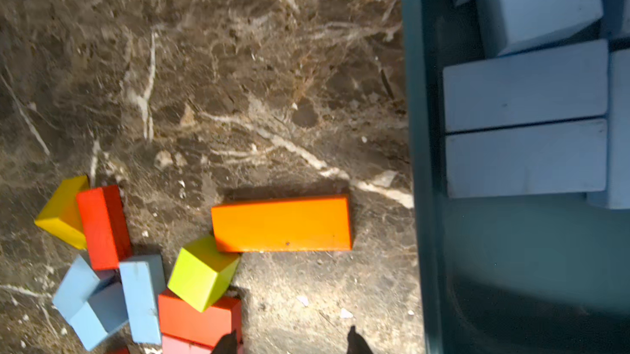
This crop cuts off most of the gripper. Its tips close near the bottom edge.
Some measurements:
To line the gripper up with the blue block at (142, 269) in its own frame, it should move 10.9 cm left and 6.0 cm down.
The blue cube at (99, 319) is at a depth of 21.4 cm.
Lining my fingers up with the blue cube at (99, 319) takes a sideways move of 14.2 cm left.
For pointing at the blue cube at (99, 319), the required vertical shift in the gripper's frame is down.
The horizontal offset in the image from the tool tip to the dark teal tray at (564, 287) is 13.7 cm right.
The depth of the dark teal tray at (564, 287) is 14.3 cm.
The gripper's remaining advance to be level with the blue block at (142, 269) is 10.0 cm.
